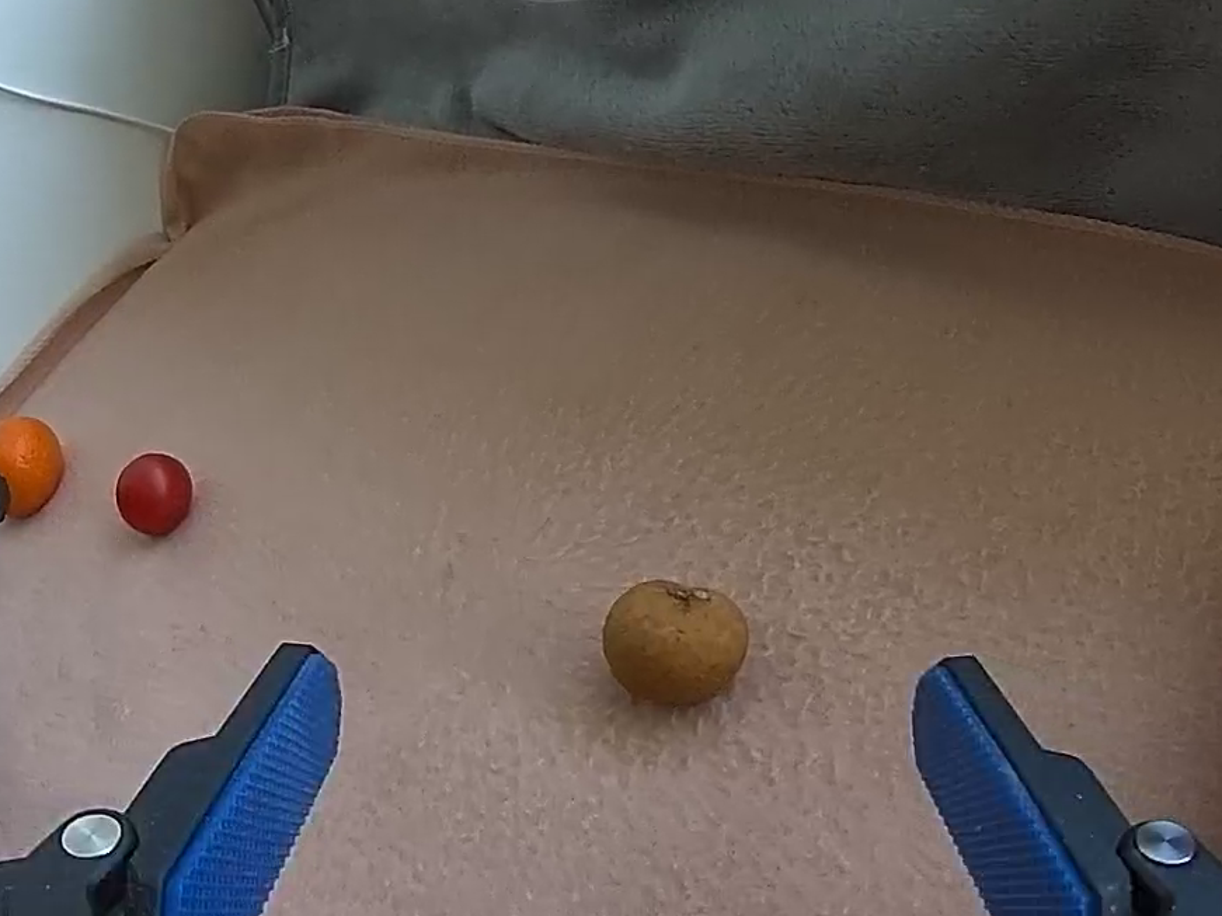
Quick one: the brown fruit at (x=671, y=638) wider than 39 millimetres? nope
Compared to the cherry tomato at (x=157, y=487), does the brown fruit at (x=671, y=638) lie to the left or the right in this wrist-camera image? right
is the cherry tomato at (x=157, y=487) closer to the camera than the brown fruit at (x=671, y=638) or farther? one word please farther
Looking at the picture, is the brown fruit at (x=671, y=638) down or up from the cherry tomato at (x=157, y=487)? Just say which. down
